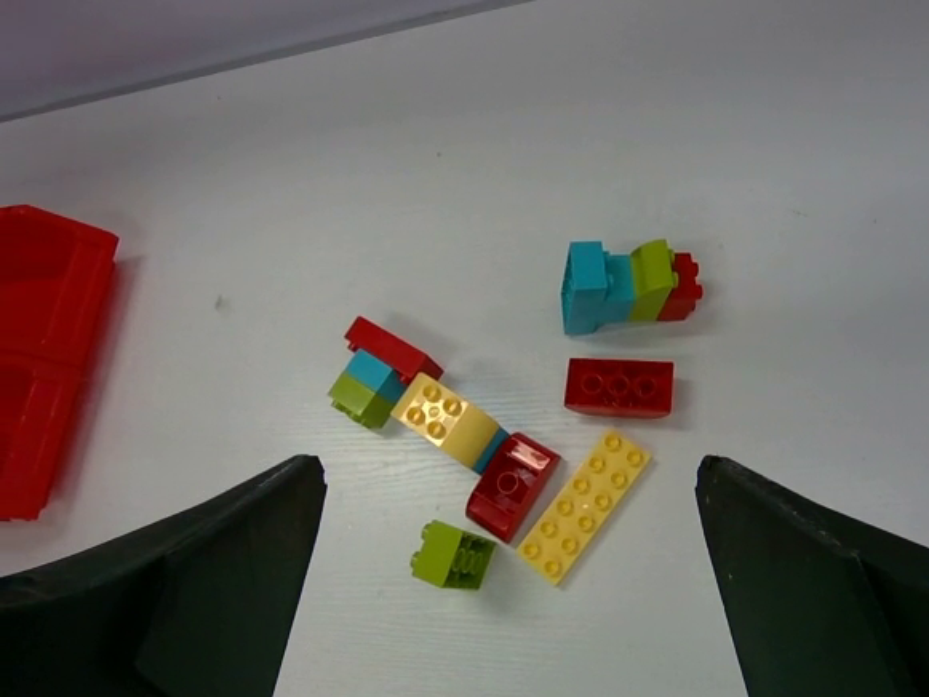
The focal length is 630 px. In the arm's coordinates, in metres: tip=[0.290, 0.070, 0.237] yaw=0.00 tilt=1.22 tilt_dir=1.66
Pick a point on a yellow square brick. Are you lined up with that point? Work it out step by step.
Yellow square brick: pixel (437, 413)
Where the gripper would land if lowered vertically: (615, 554)
Error right in the picture ≈ -0.090 m
Error up in the picture ≈ 0.076 m
Picture right, in the arm's axes = (cos(yaw), sin(yaw)) = (cos(0.00), sin(0.00)) = (1.000, 0.000)
Picture up, in the arm's axes = (-sin(yaw), cos(yaw)) = (0.000, 1.000)
Move = error right × picture right + error up × picture up = -0.090 × (1.000, 0.000) + 0.076 × (0.000, 1.000) = (-0.090, 0.076) m
Goal = tip + move = (0.290, 0.070) + (-0.090, 0.076) = (0.200, 0.146) m
Distance to move = √((-0.090)² + 0.076²) = 0.118 m
Lined up (within 0.02 m)? 0.118 ≥ 0.02, so no
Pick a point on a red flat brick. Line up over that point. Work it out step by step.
Red flat brick: pixel (619, 387)
Where the gripper would land if lowered vertically: (615, 554)
Error right in the picture ≈ 0.010 m
Error up in the picture ≈ 0.096 m
Picture right, in the arm's axes = (cos(yaw), sin(yaw)) = (cos(0.00), sin(0.00)) = (1.000, 0.000)
Picture up, in the arm's axes = (-sin(yaw), cos(yaw)) = (0.000, 1.000)
Move = error right × picture right + error up × picture up = 0.010 × (1.000, 0.000) + 0.096 × (0.000, 1.000) = (0.010, 0.096) m
Goal = tip + move = (0.290, 0.070) + (0.010, 0.096) = (0.300, 0.166) m
Distance to move = √(0.010² + 0.096²) = 0.097 m
Lined up before the move (within 0.02 m)? 0.097 ≥ 0.02, so no
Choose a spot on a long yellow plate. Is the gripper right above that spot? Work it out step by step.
Long yellow plate: pixel (586, 505)
Where the gripper would land if lowered vertically: (615, 554)
Error right in the picture ≈ -0.014 m
Error up in the picture ≈ 0.027 m
Picture right, in the arm's axes = (cos(yaw), sin(yaw)) = (cos(0.00), sin(0.00)) = (1.000, 0.000)
Picture up, in the arm's axes = (-sin(yaw), cos(yaw)) = (0.000, 1.000)
Move = error right × picture right + error up × picture up = -0.014 × (1.000, 0.000) + 0.027 × (0.000, 1.000) = (-0.014, 0.027) m
Goal = tip + move = (0.290, 0.070) + (-0.014, 0.027) = (0.276, 0.097) m
Distance to move = √((-0.014)² + 0.027²) = 0.030 m
Lined up (within 0.02 m)? 0.030 ≥ 0.02, so no
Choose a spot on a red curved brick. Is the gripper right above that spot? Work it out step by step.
Red curved brick: pixel (512, 483)
Where the gripper would land if lowered vertically: (615, 554)
Error right in the picture ≈ -0.056 m
Error up in the picture ≈ 0.041 m
Picture right, in the arm's axes = (cos(yaw), sin(yaw)) = (cos(0.00), sin(0.00)) = (1.000, 0.000)
Picture up, in the arm's axes = (-sin(yaw), cos(yaw)) = (0.000, 1.000)
Move = error right × picture right + error up × picture up = -0.056 × (1.000, 0.000) + 0.041 × (0.000, 1.000) = (-0.056, 0.041) m
Goal = tip + move = (0.290, 0.070) + (-0.056, 0.041) = (0.234, 0.111) m
Distance to move = √((-0.056)² + 0.041²) = 0.069 m
Lined up (within 0.02 m)? 0.069 ≥ 0.02, so no
